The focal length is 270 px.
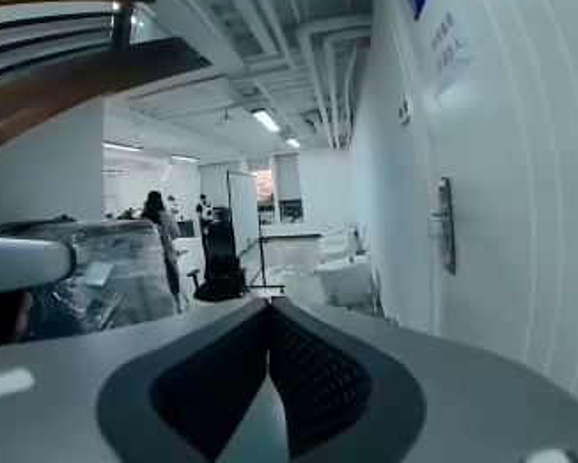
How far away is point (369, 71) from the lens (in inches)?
74.37

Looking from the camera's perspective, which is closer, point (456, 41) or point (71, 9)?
point (456, 41)

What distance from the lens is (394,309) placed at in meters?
2.17

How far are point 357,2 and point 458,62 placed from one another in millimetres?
1325

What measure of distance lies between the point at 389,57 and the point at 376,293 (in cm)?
263.7

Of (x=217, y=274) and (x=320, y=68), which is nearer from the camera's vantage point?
(x=320, y=68)

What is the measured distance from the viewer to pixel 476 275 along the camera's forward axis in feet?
2.38

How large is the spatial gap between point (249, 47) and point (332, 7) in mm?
798

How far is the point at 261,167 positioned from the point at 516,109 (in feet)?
14.90

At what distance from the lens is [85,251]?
99.0cm

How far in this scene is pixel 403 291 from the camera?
1773 mm

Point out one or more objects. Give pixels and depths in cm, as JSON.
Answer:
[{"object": "lock plate", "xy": [444, 222], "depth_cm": 91.6}]

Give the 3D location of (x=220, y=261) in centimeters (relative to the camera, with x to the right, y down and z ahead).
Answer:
(-75.7, 35.0, 298.4)

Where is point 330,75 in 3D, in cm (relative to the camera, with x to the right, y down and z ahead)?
(40.2, -141.0, 217.1)

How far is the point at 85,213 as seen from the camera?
225.1cm

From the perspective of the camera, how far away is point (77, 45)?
1798 mm

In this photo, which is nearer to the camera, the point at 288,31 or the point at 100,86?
the point at 100,86

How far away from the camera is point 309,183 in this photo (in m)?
4.67
